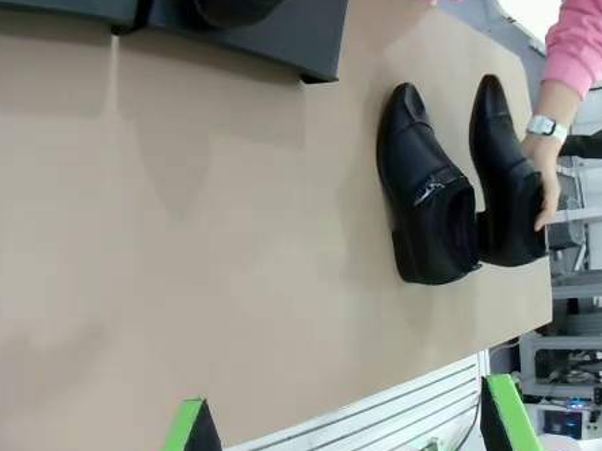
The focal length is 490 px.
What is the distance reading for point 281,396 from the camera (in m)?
0.49

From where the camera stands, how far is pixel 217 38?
1.343 feet

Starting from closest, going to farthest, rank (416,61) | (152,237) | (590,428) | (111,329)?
(111,329) → (152,237) → (416,61) → (590,428)

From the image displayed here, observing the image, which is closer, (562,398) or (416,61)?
(416,61)

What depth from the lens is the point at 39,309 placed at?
13.75 inches

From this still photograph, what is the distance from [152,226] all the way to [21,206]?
0.12m

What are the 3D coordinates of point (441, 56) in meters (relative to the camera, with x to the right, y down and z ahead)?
(0.228, -0.285, 0.765)

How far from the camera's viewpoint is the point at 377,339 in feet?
1.95

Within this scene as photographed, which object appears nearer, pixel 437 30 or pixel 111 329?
pixel 111 329

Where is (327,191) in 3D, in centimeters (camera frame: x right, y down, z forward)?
(3.0, -3.9, 56.3)

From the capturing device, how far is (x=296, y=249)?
0.53 meters

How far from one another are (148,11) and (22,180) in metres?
0.17

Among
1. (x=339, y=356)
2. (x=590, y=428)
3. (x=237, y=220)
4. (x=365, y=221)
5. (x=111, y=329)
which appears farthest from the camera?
(x=590, y=428)

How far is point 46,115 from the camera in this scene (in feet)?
1.21

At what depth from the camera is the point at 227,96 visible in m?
0.49

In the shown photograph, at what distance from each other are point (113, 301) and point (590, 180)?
4140mm

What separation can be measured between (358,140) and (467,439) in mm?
653

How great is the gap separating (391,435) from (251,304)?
463 millimetres

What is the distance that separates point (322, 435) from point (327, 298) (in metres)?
0.27

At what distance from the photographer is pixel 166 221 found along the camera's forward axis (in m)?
0.43

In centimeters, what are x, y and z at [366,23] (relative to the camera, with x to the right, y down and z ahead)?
(8.7, -28.3, 64.7)

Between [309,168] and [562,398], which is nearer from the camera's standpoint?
[309,168]

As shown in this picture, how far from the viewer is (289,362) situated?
501mm
